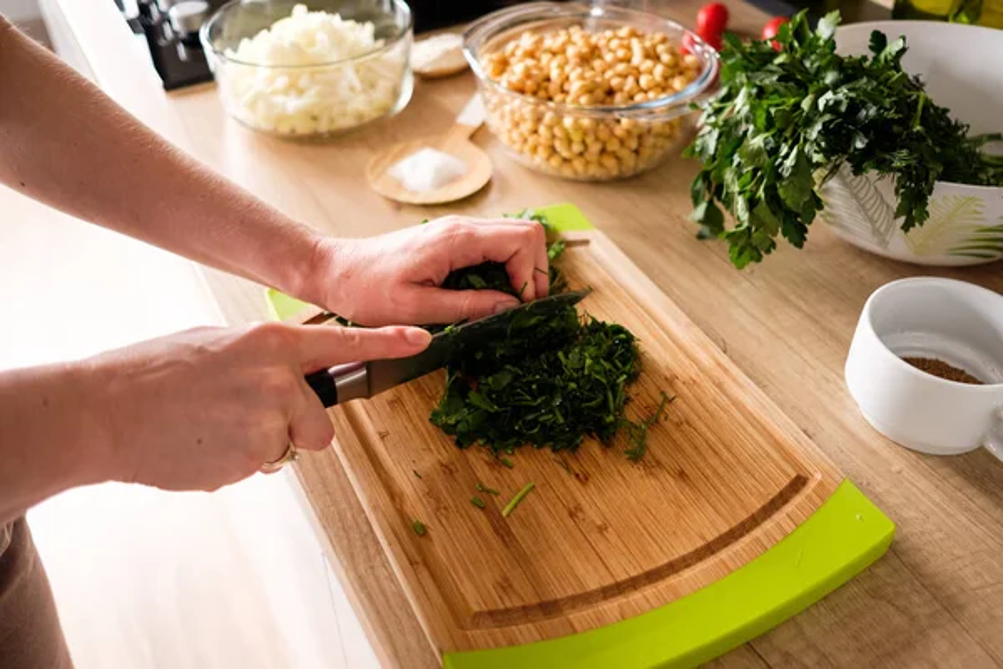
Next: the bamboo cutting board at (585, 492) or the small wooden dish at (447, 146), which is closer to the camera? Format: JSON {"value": "bamboo cutting board"}
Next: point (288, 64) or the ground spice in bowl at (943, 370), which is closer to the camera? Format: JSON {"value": "ground spice in bowl at (943, 370)"}
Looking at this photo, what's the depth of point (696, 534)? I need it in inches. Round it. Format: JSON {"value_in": 27}
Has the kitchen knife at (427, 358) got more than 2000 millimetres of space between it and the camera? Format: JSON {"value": false}
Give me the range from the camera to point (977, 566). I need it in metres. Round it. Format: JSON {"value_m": 0.69}
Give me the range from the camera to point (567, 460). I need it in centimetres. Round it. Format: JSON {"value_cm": 73}
